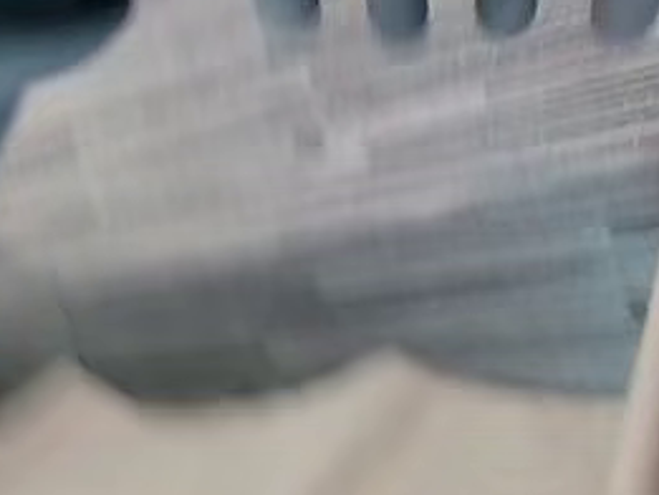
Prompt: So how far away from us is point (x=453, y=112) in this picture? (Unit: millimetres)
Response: 635

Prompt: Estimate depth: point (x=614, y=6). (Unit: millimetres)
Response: 158

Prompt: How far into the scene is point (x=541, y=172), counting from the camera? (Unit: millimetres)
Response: 615

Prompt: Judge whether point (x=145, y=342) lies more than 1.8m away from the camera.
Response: No.

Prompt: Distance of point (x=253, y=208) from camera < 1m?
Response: Yes.

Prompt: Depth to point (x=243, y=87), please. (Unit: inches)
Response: 28.8

